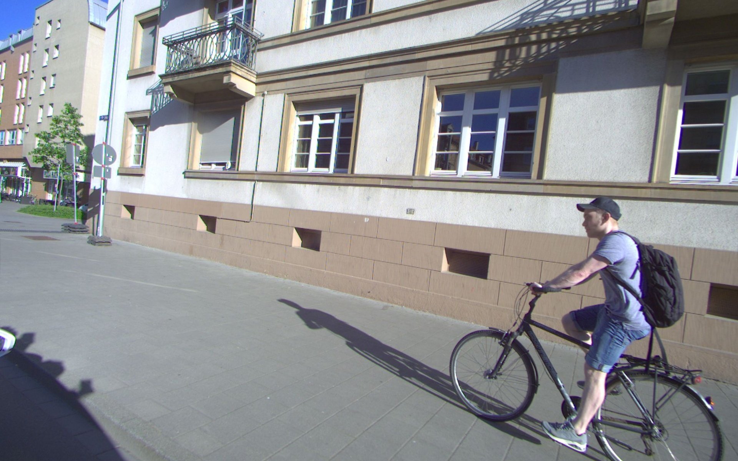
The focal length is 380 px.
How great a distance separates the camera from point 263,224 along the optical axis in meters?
9.17

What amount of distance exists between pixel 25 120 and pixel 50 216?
23.8m

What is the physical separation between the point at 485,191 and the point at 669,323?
4267 millimetres

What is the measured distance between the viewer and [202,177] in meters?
10.5

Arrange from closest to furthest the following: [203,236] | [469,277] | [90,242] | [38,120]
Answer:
[469,277]
[203,236]
[90,242]
[38,120]

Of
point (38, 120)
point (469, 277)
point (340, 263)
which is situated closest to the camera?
point (469, 277)

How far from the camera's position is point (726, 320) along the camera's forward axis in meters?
4.88

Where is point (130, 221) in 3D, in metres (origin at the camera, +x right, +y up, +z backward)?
(-7.86, 0.63, -12.45)

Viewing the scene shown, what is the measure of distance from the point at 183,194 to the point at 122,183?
359cm

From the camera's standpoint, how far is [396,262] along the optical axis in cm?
725

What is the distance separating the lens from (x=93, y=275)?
22.9 ft

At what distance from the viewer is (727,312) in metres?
4.99

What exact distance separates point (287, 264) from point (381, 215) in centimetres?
263

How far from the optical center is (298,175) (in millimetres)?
8532

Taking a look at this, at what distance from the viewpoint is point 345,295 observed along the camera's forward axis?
761 centimetres

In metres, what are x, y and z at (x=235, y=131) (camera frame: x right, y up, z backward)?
(-3.62, 2.83, -10.17)

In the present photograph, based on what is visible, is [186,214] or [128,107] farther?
[128,107]

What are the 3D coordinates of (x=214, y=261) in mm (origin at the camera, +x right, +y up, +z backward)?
(-4148, -528, -10079)

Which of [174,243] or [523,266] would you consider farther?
[174,243]

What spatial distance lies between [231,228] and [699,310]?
9.40 meters

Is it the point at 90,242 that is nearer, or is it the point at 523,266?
the point at 523,266

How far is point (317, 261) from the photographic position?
8254 millimetres

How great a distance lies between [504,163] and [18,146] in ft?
183
